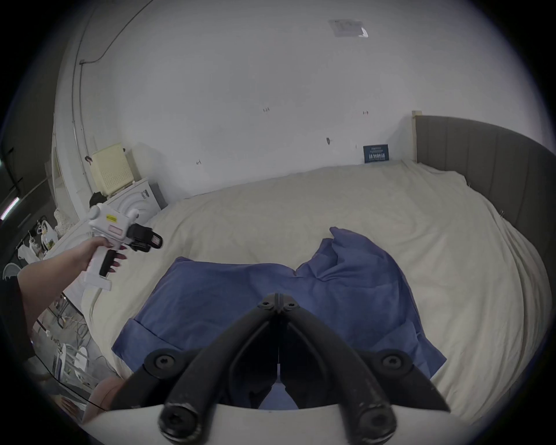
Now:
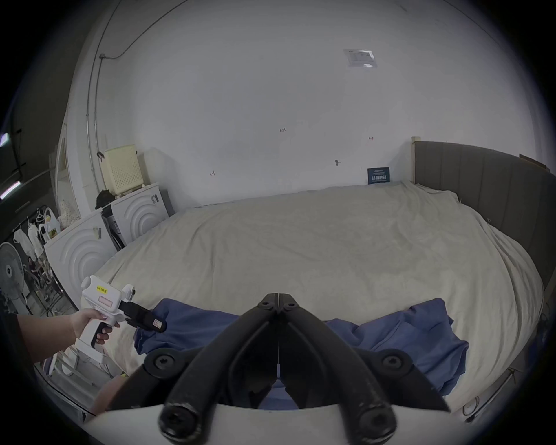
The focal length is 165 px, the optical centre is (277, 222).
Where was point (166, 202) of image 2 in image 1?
[157, 196]
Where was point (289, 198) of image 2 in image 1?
[277, 183]
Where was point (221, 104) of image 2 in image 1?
[200, 90]
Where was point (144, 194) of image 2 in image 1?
[134, 191]
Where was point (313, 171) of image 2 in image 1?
[303, 152]
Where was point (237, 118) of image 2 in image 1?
[218, 103]
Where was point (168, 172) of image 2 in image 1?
[156, 165]
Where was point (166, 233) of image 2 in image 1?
[154, 230]
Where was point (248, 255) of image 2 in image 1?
[220, 253]
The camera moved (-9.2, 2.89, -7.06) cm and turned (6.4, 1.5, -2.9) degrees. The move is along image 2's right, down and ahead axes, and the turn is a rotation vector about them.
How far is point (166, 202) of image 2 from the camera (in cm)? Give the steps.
Match in image 1: (157, 196)
Lens distortion: too large to triangulate
Depth by eye ≈ 148.0 cm
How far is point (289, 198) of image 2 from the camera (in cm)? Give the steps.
Match in image 1: (277, 183)
Lens distortion: small
With the camera's turn undone = (277, 183) rotated by (-6.4, -1.5, 2.9) degrees = (274, 202)
Parallax in x = 274 − 289 = -15 px
Pixels from centre = 274 − 277 = -3 px
Depth = (focal length × move right − pixels from centre × move ahead) ÷ parallax = (165 × (-9.2) − (-3) × (-7.06)) ÷ (-15) = (-1518 − 21.18) ÷ (-15) = -1539.18 ÷ (-15) = 102.6 cm
